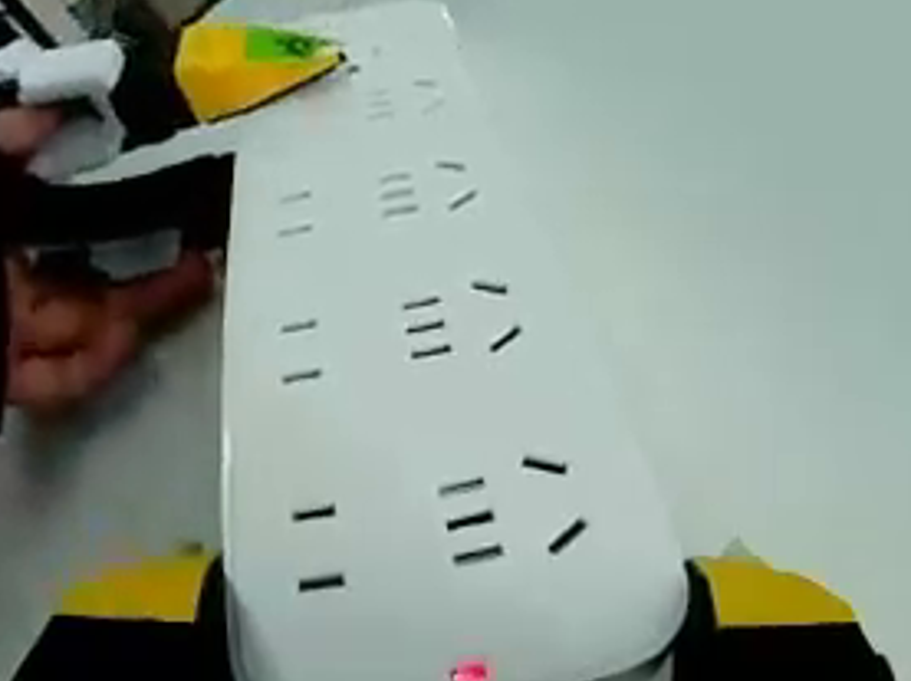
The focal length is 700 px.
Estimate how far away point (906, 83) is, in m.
0.17
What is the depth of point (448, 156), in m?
0.17
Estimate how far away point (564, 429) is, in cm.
10.7
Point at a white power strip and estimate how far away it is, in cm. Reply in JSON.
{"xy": [452, 554], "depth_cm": 9.2}
